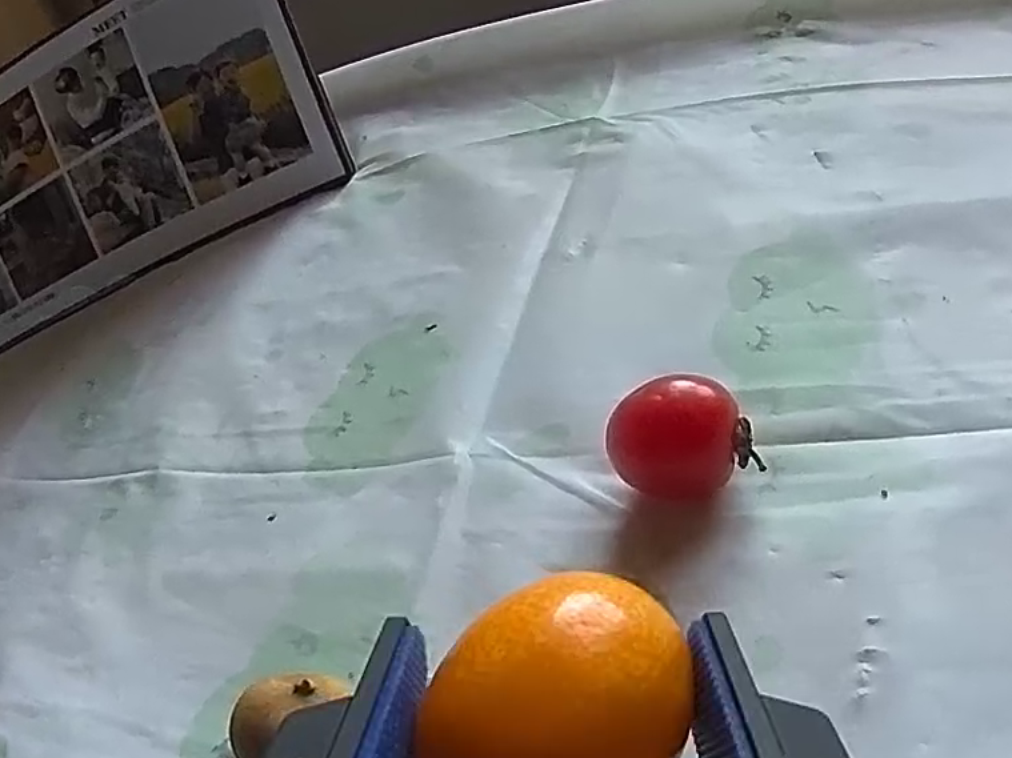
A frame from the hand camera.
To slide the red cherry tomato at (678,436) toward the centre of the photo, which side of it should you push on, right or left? right
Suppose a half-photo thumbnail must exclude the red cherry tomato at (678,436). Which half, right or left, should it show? left
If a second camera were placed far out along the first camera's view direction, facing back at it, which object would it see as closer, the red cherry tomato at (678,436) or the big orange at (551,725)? the red cherry tomato
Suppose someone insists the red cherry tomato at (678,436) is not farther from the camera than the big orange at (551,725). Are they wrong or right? wrong
